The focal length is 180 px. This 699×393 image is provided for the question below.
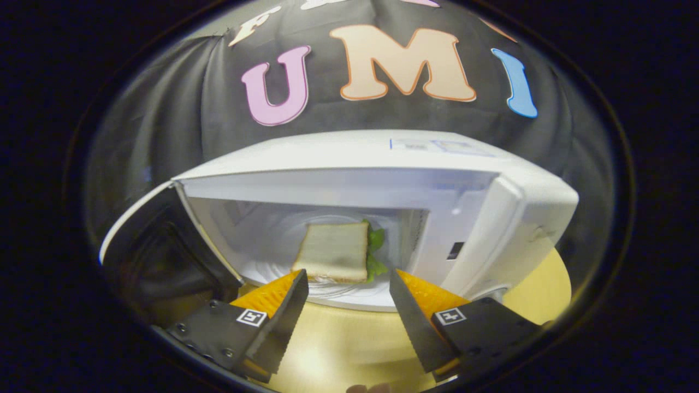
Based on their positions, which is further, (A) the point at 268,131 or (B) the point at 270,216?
(A) the point at 268,131

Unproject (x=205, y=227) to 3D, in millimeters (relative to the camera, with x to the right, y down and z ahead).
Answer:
(-199, 41, 177)

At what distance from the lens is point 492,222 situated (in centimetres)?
8.1

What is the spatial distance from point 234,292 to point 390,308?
256mm

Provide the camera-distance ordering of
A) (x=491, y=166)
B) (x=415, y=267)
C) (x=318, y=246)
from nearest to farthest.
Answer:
1. (x=491, y=166)
2. (x=415, y=267)
3. (x=318, y=246)

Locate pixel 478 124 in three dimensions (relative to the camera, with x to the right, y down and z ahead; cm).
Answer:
(34.4, -23.3, 33.4)

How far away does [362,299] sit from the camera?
0.20m

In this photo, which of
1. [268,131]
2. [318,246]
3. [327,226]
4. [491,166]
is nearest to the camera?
[491,166]

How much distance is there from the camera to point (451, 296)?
0.271ft

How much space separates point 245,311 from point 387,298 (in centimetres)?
19.3

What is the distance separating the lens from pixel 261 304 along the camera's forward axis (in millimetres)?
79

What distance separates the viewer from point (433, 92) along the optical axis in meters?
0.33

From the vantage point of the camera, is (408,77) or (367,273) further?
(408,77)

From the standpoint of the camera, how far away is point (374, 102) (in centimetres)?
38.4

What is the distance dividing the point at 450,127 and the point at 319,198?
17.20 inches

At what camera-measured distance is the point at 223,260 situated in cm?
20.9

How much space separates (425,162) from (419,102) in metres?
0.39

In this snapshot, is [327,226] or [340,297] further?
[327,226]

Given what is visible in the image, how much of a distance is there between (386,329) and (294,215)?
0.31 metres

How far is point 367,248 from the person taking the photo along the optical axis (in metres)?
0.27

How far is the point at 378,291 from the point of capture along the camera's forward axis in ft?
0.69

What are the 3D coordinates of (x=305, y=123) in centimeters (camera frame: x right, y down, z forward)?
(-13.0, -25.5, 45.2)

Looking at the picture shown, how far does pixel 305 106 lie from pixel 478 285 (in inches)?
21.80
